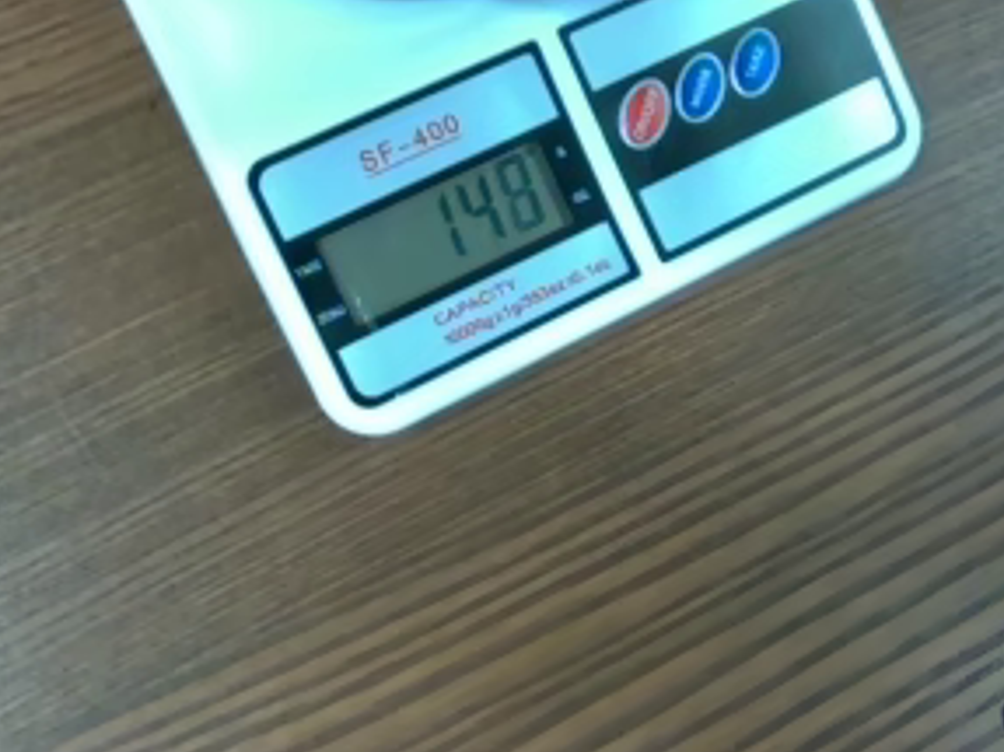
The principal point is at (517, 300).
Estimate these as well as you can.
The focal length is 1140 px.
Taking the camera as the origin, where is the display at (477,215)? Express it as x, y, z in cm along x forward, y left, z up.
(24.0, 0.8, 1.8)

